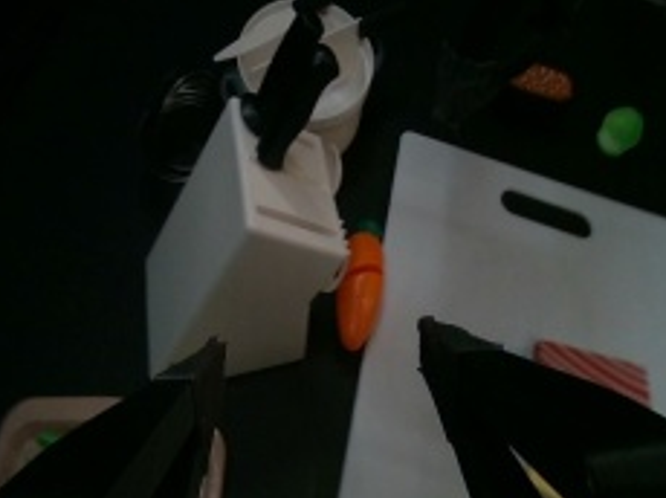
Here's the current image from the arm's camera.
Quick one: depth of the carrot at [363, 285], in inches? approximately 13.2 inches
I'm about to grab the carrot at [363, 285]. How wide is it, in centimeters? approximately 3.2 centimeters
